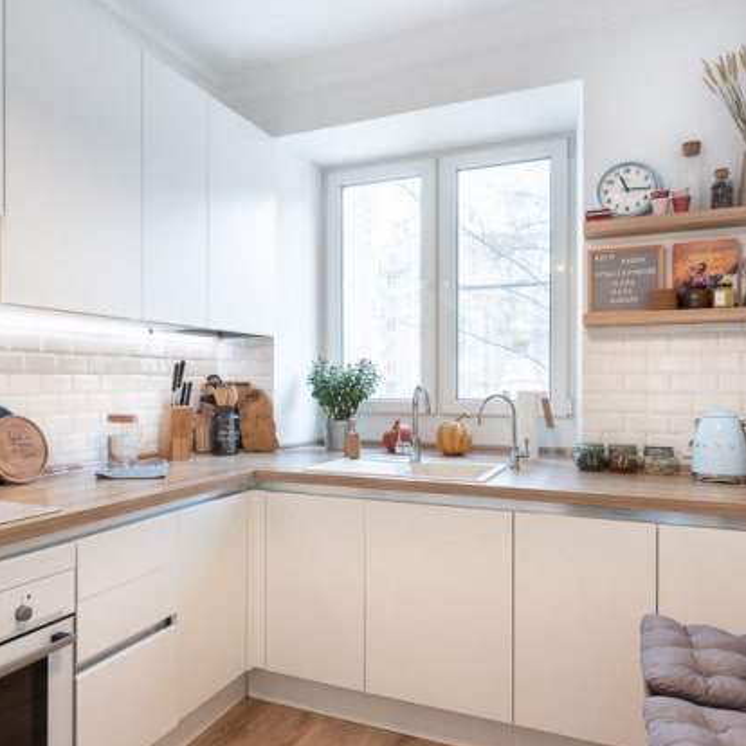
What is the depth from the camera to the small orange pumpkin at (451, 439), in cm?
294.5
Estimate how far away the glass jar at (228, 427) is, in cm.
304.1
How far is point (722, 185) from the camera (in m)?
2.348
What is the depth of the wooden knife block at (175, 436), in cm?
283.8
